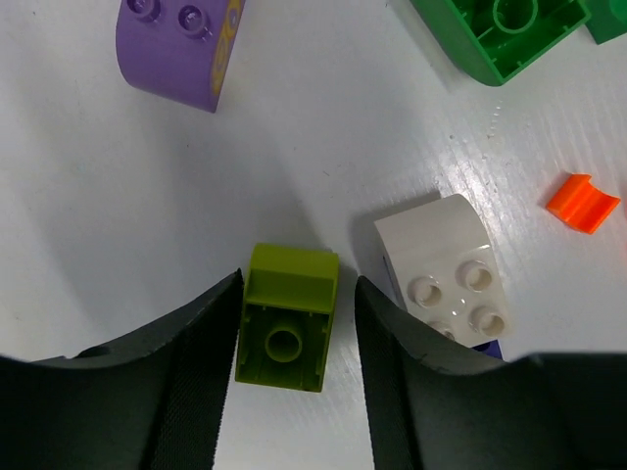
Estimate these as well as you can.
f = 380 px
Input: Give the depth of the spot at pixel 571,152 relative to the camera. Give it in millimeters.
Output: I'd estimate 141 mm.
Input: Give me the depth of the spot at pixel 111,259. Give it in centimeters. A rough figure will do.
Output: Roughly 15 cm.
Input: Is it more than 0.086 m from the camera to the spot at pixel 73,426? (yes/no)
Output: no
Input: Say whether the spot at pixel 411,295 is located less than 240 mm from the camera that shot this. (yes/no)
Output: yes
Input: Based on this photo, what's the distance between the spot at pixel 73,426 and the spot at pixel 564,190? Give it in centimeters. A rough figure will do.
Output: Around 16 cm.
